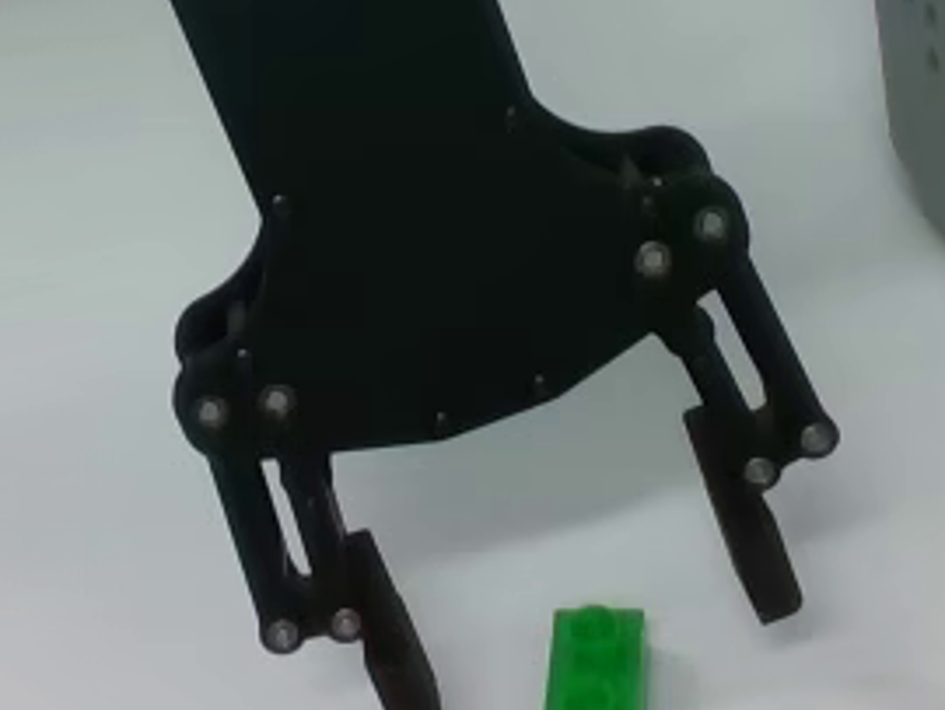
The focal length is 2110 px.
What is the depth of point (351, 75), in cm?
30.4
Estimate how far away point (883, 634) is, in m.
0.360
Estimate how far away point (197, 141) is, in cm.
53.2
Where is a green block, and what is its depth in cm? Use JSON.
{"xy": [593, 704], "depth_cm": 34.8}
